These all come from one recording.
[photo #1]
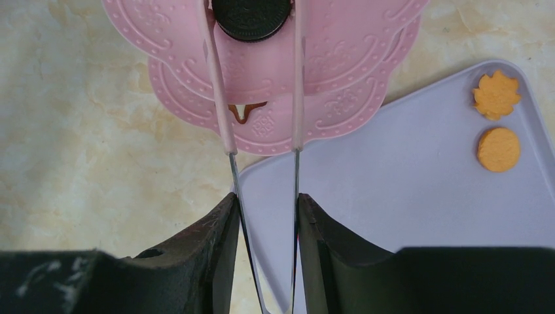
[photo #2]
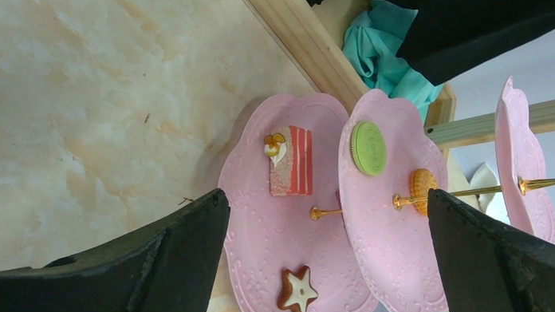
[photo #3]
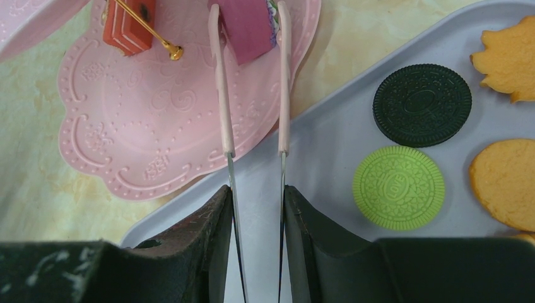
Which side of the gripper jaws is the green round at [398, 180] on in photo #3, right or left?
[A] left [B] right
B
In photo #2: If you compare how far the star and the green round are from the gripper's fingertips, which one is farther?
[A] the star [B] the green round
A
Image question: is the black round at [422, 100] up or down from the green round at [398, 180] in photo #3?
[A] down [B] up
B
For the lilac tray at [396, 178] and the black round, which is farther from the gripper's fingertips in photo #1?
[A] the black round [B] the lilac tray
B
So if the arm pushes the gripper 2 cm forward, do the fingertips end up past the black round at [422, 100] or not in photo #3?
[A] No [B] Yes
A
